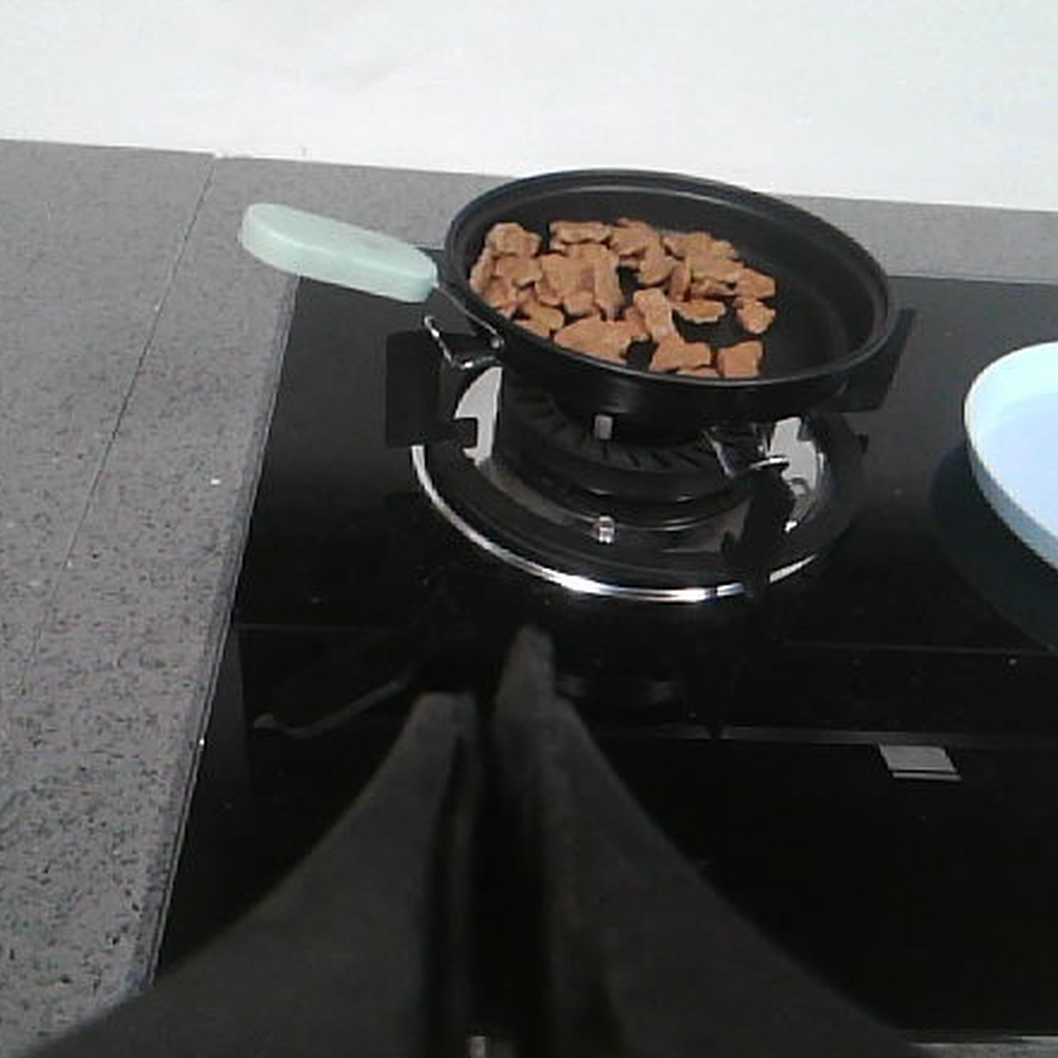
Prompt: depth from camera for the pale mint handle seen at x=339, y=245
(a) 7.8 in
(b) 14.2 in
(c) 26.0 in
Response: b

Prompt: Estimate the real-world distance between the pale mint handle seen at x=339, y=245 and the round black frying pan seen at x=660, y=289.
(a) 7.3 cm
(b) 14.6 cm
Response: b

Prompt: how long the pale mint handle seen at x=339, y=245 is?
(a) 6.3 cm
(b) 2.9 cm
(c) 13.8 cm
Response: a

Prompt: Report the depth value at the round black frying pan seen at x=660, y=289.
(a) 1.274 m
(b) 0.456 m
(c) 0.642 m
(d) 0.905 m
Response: b

